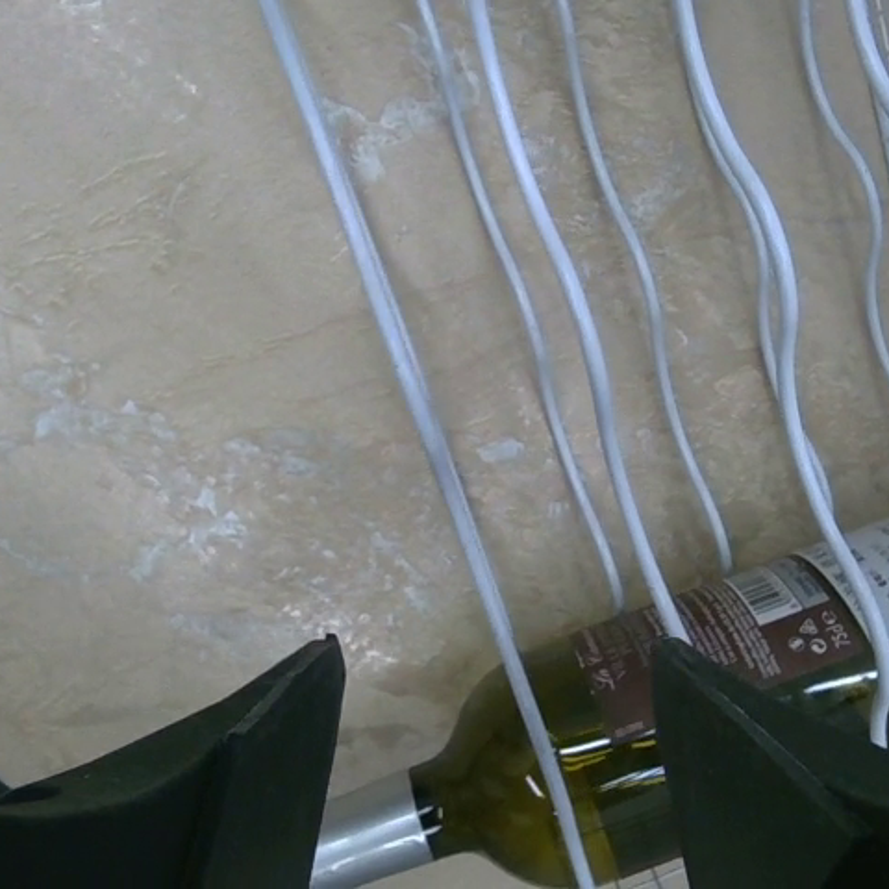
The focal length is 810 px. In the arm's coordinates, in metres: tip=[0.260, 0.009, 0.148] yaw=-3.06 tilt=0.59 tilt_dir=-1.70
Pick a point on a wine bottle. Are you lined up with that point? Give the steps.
Wine bottle: at (775, 619)
Going straight down, the gripper lands at: (442, 496)
Offset right in the image ≈ 0.093 m
Offset up in the image ≈ -0.028 m
Image right, in the arm's axes = (cos(yaw), sin(yaw)) = (cos(-3.06), sin(-3.06)) = (-0.997, -0.082)
Image up, in the arm's axes = (-sin(yaw), cos(yaw)) = (0.082, -0.997)
Move = offset right × image right + offset up × image up = 0.093 × (-0.997, -0.082) + (-0.028) × (0.082, -0.997) = (-0.095, 0.020) m
Target = tip + move = (0.260, 0.009) + (-0.095, 0.020) = (0.165, 0.029) m
Distance to move = √((-0.095)² + 0.020²) = 0.097 m
Lined up (within 0.02 m)? 0.097 ≥ 0.02, so no
